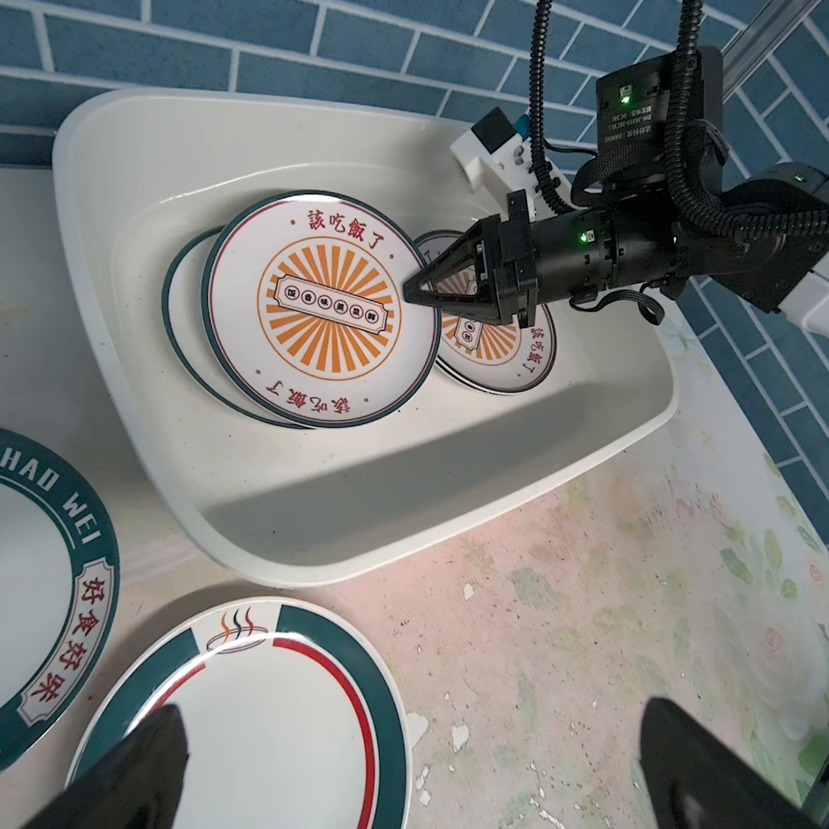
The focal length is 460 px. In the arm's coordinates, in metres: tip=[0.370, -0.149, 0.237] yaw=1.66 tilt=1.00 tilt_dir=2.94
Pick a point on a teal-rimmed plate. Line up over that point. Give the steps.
Teal-rimmed plate: pixel (268, 716)
Where the gripper would land: (247, 715)
Error right in the image ≈ 0.012 m
Error up in the image ≈ -0.001 m
Image right, in the arm's axes = (cos(yaw), sin(yaw)) = (cos(1.66), sin(1.66)) = (-0.089, 0.996)
Image up, in the arm's axes = (-sin(yaw), cos(yaw)) = (-0.996, -0.089)
Move = error right × image right + error up × image up = 0.012 × (-0.089, 0.996) + (-0.001) × (-0.996, -0.089) = (0.000, 0.012) m
Goal = tip + move = (0.370, -0.149) + (0.000, 0.012) = (0.370, -0.137) m
Distance to move = √(0.000² + 0.012²) = 0.012 m
Lined up to begin with (within 0.02 m)? 0.012 < 0.02, so yes
